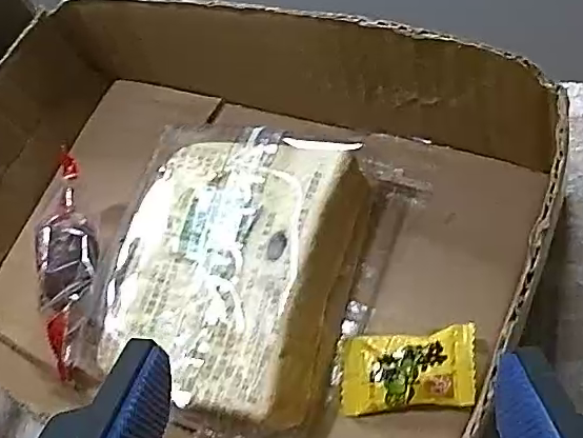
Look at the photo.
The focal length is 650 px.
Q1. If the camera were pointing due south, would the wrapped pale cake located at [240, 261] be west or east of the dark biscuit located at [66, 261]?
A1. west

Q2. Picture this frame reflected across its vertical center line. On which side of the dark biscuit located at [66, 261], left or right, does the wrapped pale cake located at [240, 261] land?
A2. left

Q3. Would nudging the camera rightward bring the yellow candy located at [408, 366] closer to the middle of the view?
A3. yes

